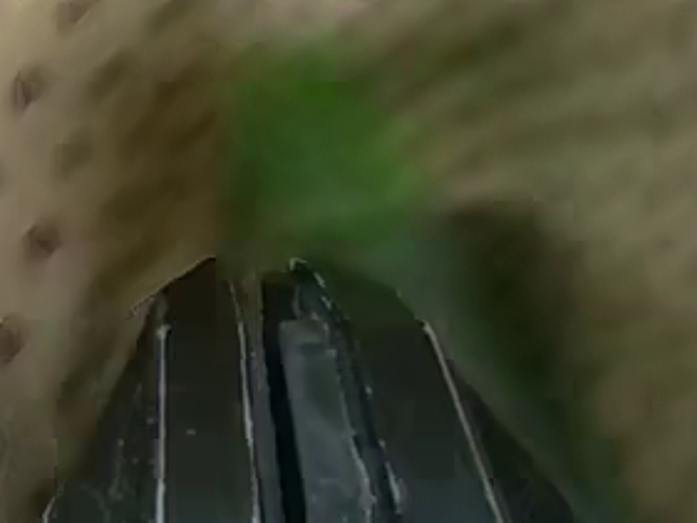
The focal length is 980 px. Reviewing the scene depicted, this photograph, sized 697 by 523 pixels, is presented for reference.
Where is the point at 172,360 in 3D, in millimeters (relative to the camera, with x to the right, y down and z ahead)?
(-13, 7, 70)

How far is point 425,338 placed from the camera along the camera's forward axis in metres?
0.079

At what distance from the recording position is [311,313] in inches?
3.27

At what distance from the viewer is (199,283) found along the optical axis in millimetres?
82

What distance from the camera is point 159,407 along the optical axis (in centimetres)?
6.6

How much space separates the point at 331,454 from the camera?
0.222ft

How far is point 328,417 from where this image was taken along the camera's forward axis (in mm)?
70

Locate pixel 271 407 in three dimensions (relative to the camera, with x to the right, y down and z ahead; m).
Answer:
(-0.006, 0.010, 0.071)

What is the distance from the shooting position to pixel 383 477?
0.215ft

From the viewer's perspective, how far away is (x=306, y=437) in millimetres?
68

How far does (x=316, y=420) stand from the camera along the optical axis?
6.9cm

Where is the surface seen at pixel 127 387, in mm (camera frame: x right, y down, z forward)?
(-16, 9, 68)
